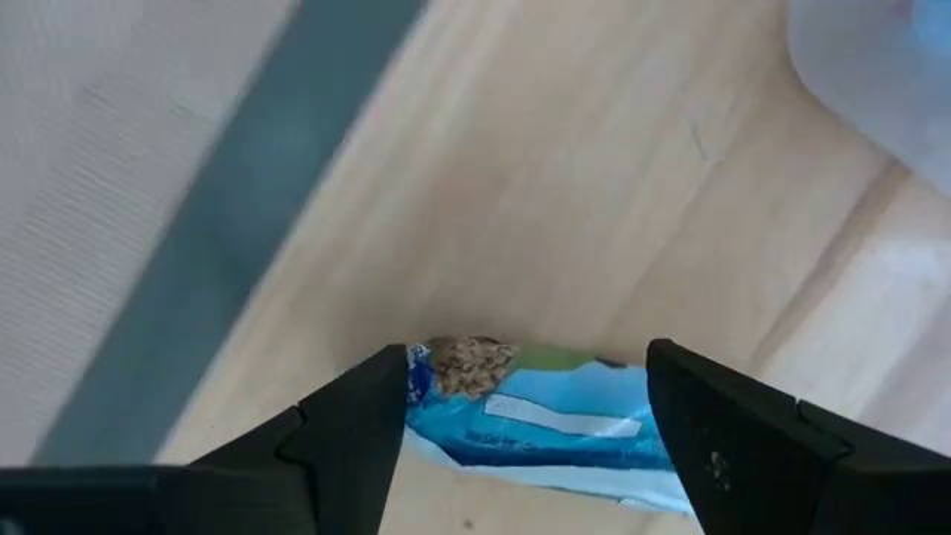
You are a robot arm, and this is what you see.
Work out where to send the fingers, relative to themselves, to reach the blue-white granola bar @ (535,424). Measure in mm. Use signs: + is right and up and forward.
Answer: 5, -25, 8
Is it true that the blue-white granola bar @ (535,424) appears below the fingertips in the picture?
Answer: yes
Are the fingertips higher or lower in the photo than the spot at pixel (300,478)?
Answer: higher
